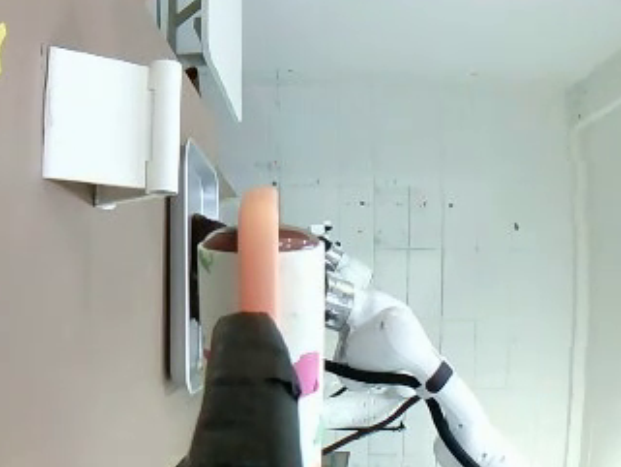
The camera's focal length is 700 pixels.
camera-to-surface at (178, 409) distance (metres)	0.99
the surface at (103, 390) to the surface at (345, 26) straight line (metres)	3.50
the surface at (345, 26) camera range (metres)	3.86
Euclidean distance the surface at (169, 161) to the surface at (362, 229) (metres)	3.70
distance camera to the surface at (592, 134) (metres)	3.79
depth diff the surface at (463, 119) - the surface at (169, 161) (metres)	3.69
